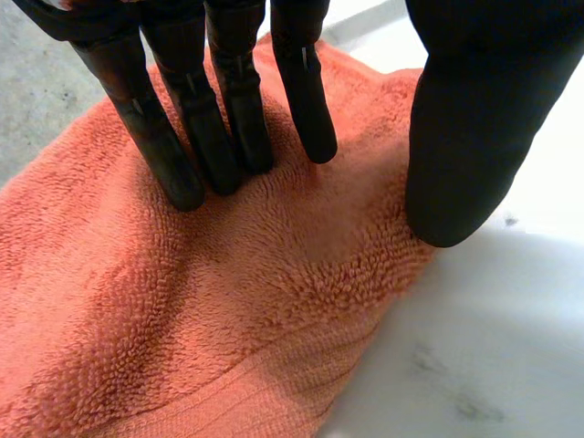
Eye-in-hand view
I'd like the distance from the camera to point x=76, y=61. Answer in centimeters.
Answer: about 61.7 centimeters
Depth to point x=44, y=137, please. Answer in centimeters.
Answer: about 58.6 centimeters
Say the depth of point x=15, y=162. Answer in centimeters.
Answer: about 55.9 centimeters
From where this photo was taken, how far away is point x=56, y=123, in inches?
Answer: about 23.6 inches
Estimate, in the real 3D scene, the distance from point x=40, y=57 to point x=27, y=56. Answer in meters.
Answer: about 0.017 meters
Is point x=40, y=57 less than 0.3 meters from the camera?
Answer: no
